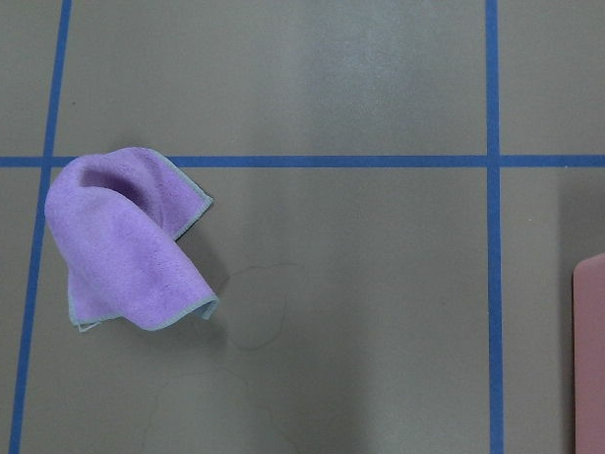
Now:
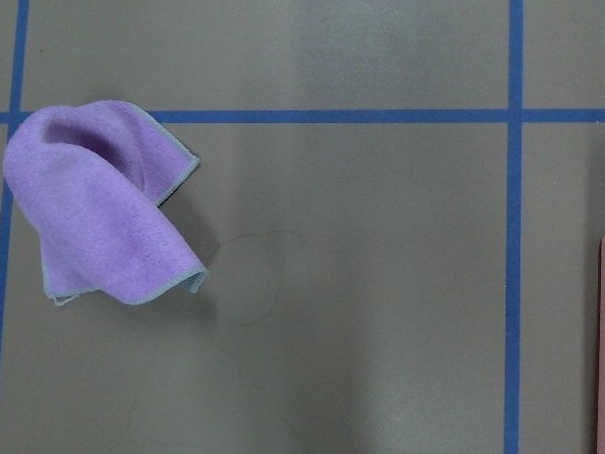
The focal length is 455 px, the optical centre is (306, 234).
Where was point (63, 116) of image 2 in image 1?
[96, 164]
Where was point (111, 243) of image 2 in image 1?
[135, 274]
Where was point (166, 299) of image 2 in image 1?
[180, 326]
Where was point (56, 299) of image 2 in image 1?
[80, 326]
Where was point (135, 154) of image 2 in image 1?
[155, 194]
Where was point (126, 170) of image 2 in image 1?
[148, 209]
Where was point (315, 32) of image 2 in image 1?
[316, 88]
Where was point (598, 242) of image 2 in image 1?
[570, 274]
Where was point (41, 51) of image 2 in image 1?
[73, 103]
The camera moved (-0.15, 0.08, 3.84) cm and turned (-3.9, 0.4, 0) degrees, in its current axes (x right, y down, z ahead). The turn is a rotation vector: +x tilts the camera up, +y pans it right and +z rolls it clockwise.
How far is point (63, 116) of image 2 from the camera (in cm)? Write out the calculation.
In image 1: (96, 164)
Lens distortion: small
Without the rotation = (96, 164) rotated by (3.9, -0.4, 0) degrees = (89, 132)
Disparity in x = 89 − 63 = 26 px
Pixels from centre = 89 − 306 = -217 px
Depth = (focal length × move right − pixels from centre × move ahead) / disparity = (455 × (-0.15) − (-217) × 3.84) / 26 = (-68.25 − (-833.28)) / 26 = 765.03 / 26 = 29.4 cm
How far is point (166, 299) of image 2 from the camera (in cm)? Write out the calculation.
In image 1: (180, 326)
Lens distortion: small
Without the rotation = (180, 326) rotated by (3.9, -0.4, 0) degrees = (178, 294)
Disparity in x = 178 − 166 = 12 px
Pixels from centre = 178 − 306 = -128 px
Depth = (focal length × move right − pixels from centre × move ahead) / disparity = (455 × (-0.15) − (-128) × 3.84) / 12 = (-68.25 − (-491.52)) / 12 = 423.27 / 12 = 35.3 cm
